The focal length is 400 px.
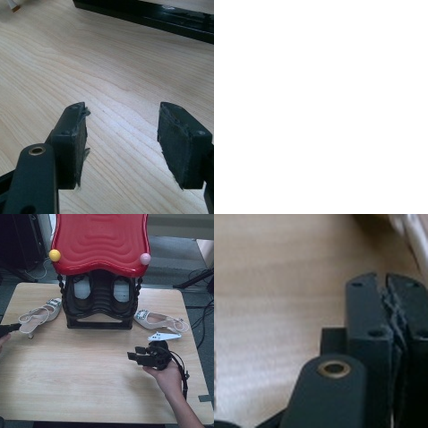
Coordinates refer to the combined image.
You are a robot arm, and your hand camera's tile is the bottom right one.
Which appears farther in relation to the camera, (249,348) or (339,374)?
(249,348)

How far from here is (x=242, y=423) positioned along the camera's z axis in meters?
0.130

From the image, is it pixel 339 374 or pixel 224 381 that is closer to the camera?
pixel 339 374

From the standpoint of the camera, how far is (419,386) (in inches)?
3.22

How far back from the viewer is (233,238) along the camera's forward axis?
0.155 meters

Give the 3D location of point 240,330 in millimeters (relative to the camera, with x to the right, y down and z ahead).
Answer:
(-28, 3, 142)

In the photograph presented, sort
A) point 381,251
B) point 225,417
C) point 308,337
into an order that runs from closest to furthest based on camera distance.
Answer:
point 225,417 < point 308,337 < point 381,251

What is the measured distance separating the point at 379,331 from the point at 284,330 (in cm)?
6.8

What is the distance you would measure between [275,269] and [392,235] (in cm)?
6.2

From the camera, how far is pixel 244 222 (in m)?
0.160

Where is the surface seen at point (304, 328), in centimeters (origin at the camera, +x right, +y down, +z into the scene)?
(-0.6, 0.3, 15.0)

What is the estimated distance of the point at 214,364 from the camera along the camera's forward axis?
134mm

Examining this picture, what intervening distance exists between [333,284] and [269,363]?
4.3 cm

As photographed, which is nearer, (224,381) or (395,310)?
(395,310)

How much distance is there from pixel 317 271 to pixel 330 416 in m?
0.105

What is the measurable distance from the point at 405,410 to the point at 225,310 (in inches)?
3.21

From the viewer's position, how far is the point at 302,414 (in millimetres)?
64

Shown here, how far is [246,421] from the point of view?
0.426 ft

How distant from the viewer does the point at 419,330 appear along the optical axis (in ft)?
0.272

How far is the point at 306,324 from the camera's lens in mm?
151

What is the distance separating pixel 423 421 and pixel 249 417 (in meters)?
0.065

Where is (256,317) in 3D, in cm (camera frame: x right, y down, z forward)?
(-2.3, -0.1, 14.6)

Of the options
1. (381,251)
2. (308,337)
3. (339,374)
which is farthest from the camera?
(381,251)
